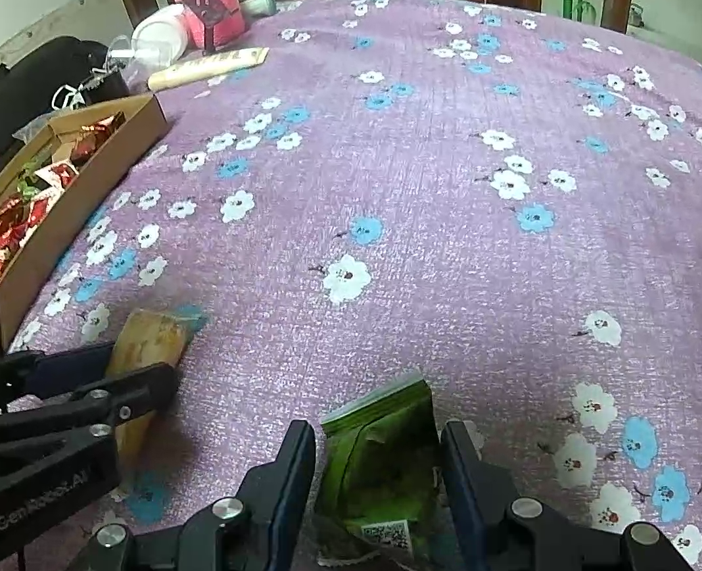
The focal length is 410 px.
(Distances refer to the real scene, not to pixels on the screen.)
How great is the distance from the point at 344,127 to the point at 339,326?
16.9cm

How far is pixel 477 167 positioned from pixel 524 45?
9.70 inches

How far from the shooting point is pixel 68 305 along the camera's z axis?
213mm

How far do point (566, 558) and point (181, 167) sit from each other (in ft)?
1.04

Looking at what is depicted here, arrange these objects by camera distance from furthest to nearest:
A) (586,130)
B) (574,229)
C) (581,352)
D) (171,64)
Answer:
(171,64) → (586,130) → (574,229) → (581,352)

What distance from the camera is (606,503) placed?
0.11m

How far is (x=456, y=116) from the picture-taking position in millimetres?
274

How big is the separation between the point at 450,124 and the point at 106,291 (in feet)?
0.83

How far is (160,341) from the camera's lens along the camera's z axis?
17.3cm

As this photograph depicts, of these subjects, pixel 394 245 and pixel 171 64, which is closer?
pixel 394 245

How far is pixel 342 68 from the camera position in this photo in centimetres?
35.0

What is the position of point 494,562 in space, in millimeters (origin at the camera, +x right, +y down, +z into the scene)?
(27, 52, 61)

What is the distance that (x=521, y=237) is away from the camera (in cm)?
19.4

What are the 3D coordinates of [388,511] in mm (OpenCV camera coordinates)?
(9, 58, 92)

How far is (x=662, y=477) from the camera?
0.355ft

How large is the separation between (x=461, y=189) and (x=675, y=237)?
133 mm

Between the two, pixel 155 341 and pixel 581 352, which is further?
pixel 155 341

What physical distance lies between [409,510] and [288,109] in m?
0.31

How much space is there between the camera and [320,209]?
0.745 feet

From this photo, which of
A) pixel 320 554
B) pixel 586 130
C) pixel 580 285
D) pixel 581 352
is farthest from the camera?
pixel 586 130

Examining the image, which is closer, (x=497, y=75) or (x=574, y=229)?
(x=574, y=229)

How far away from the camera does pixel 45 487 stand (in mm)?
70

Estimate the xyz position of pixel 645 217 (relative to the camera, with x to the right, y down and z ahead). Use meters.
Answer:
(0.172, -0.045, 0.191)
